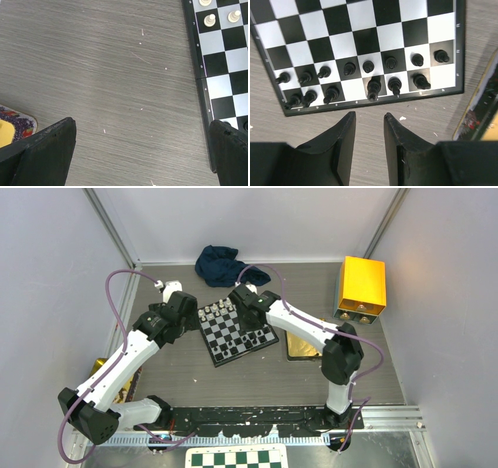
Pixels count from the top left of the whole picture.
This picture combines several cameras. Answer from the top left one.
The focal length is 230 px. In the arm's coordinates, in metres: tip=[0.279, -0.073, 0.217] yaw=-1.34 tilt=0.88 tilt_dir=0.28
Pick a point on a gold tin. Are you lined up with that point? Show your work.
Gold tin: at (13, 116)
Where the gripper would land, going straight down: (152, 109)
Offset right in the picture ≈ -0.210 m
Offset up in the picture ≈ -0.010 m
Picture right, in the arm's axes = (cos(yaw), sin(yaw)) = (cos(-1.34), sin(-1.34)) = (0.229, -0.973)
Picture up, in the arm's axes = (-sin(yaw), cos(yaw)) = (0.973, 0.229)
Move = offset right × picture right + offset up × picture up = -0.210 × (0.229, -0.973) + (-0.010) × (0.973, 0.229) = (-0.058, 0.202) m
Goal = tip + move = (0.279, -0.073) + (-0.058, 0.202) = (0.221, 0.129) m
Length of the move = √((-0.058)² + 0.202²) = 0.210 m
Lined up (within 0.02 m)? 0.210 ≥ 0.02, so no
